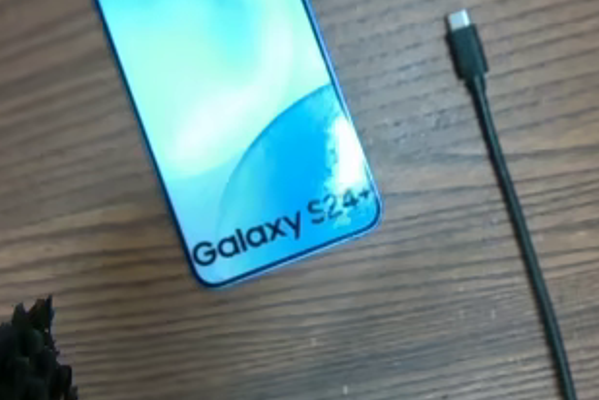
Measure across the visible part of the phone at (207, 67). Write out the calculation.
Actual size: about 7.4 cm
Edges: (130, 96), (316, 28)
Size in pixels = sqrt((316 - 130)^2 + (96 - 28)^2) = 198 px
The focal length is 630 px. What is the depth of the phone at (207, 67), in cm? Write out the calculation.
Depth = focal length * actual size / size in pixels = 630 * 7.4 / 198 = 23.5 cm
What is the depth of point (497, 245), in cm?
25.2
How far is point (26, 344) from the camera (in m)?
0.092
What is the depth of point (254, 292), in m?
0.242
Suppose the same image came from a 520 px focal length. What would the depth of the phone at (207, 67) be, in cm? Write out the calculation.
Depth = focal length * actual size / size in pixels = 520 * 7.4 / 198 = 19.4 cm
